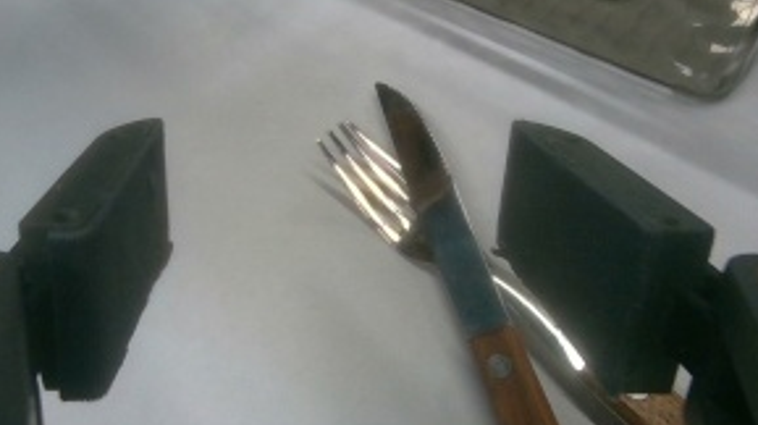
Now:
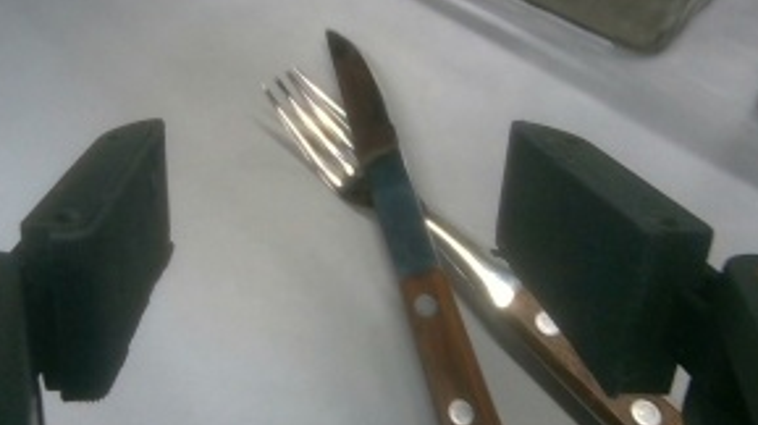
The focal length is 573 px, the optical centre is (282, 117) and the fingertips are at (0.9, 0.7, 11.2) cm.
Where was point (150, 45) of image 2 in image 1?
[198, 99]
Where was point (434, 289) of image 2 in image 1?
[507, 349]
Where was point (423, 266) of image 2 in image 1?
[493, 323]
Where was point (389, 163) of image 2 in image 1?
[447, 214]
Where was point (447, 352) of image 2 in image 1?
[526, 417]
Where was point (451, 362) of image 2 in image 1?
out of view
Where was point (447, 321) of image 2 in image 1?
[523, 381]
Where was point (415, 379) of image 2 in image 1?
out of view
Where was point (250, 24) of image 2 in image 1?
[297, 79]
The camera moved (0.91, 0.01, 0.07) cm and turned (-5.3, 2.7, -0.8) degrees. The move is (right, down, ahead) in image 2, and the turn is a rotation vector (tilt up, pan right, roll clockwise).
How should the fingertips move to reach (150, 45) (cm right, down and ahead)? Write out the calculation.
Same point in image 1: (198, 99)
Lens distortion: small
With the camera's turn undone = (198, 99) rotated by (5.3, -2.7, 0.8) degrees = (170, 44)
Disparity in x = 170 - 150 = 20 px
Pixels from centre = 170 - 282 = -112 px
Depth = (focal length * move right - pixels from centre * move ahead) / disparity = (573 * 0.91 - (-112) * 0.07) / 20 = (521.43 - (-7.84)) / 20 = 529.27 / 20 = 26.5 cm
Right of the camera = (x - centre x) * depth / focal length = (150 - 282) * 26.5 / 573 = -6.1 cm
Down from the camera = (y - centre y) * depth / focal length = (45 - 117) * 26.5 / 573 = -3.3 cm
From the fingertips = (right, down, depth) - fingertips = (-6.1, -3.3, 26.5) - (0.9, 0.7, 11.2) = (-7.0, -4.0, 15.3) cm
Would closing now pinch that exact spot? no
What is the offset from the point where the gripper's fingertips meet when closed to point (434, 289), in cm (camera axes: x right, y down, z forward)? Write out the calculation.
Same point in image 1: (507, 349)
Lens distortion: small
With the camera's turn undone = (507, 349) rotated by (5.3, -2.7, 0.8) degrees = (467, 289)
Disparity in x = 467 - 434 = 33 px
Pixels from centre = 467 - 282 = 185 px
Depth = (focal length * move right - pixels from centre * move ahead) / disparity = (573 * 0.91 - 185 * 0.07) / 33 = (521.43 - 12.95) / 33 = 508.48 / 33 = 15.4 cm
Right of the camera = (x - centre x) * depth / focal length = (434 - 282) * 15.4 / 573 = 4.1 cm
Down from the camera = (y - centre y) * depth / focal length = (289 - 117) * 15.4 / 573 = 4.6 cm
From the fingertips = (right, down, depth) - fingertips = (4.1, 4.6, 15.4) - (0.9, 0.7, 11.2) = (3.2, 3.9, 4.2) cm
Would closing now pinch that exact spot? no
